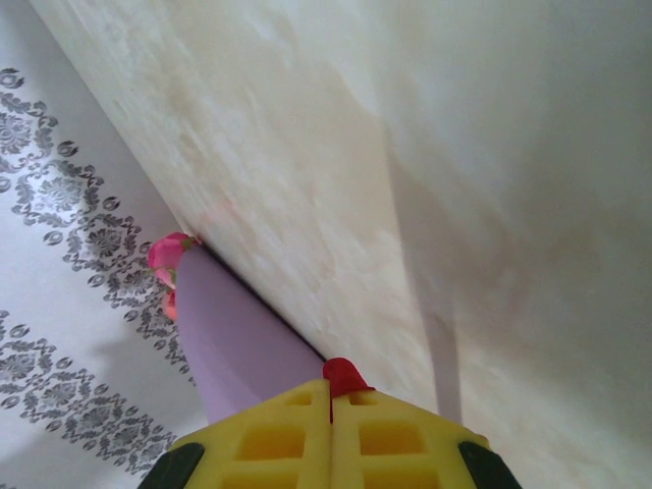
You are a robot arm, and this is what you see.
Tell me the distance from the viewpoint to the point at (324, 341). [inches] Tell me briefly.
Seen from the camera, the point at (324, 341) lies at a depth of 9.2 in.

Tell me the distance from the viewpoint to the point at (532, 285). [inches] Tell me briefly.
Seen from the camera, the point at (532, 285) lies at a depth of 2.7 in.

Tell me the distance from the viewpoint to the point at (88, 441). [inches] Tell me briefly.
Seen from the camera, the point at (88, 441) lies at a depth of 18.4 in.

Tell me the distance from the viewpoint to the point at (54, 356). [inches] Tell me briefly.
Seen from the camera, the point at (54, 356) lies at a depth of 15.7 in.

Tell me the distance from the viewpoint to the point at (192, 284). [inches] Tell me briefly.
Seen from the camera, the point at (192, 284) lies at a depth of 12.3 in.

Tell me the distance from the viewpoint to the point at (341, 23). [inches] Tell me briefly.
Seen from the camera, the point at (341, 23) lies at a depth of 2.6 in.

